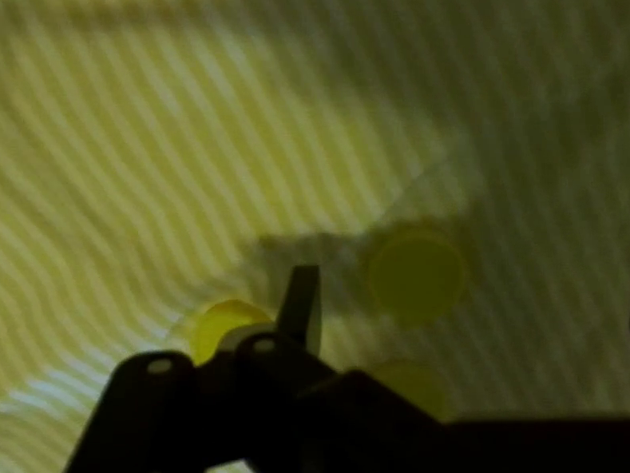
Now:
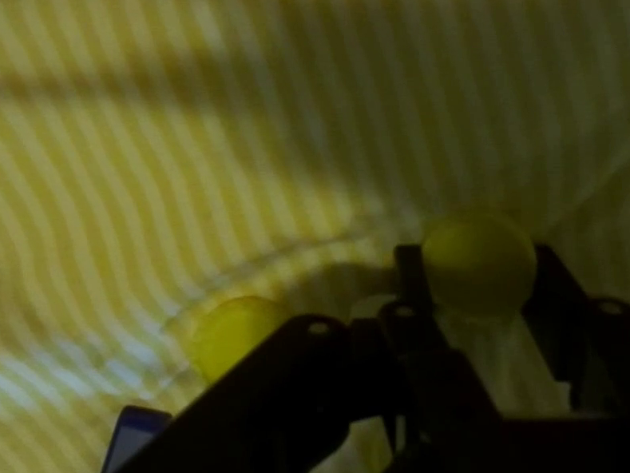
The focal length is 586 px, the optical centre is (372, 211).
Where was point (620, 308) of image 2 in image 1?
on the gripper
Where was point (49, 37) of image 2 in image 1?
[35, 110]
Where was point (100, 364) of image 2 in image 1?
hidden
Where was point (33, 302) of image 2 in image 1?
[63, 324]
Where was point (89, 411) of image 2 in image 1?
hidden
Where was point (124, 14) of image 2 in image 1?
[91, 82]
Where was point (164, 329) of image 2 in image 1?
[171, 334]
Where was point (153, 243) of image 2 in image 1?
[150, 265]
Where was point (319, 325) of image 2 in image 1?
on the gripper
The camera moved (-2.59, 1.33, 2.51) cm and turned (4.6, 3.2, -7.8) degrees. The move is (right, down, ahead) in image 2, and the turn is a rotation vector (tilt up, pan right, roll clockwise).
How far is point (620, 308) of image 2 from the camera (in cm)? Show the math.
Same point in image 1: it moves with the camera, so can't triangulate
Depth by eye ≈ 12.8 cm
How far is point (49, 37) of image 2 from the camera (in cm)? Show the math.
Same point in image 1: (35, 110)
Lens distortion: small
Without the rotation = (35, 110) rotated by (-4.6, -3.2, 7.8) degrees = (9, 107)
Disparity in y = 107 - 37 = 70 px
Pixels from centre = 107 - 211 = -104 px
Depth = (focal length × move down - pixels from centre × move ahead) / disparity = (586 × 1.33 - (-104) × 2.51) / 70 = (779.38 - (-261.04)) / 70 = 1040.42 / 70 = 14.9 cm
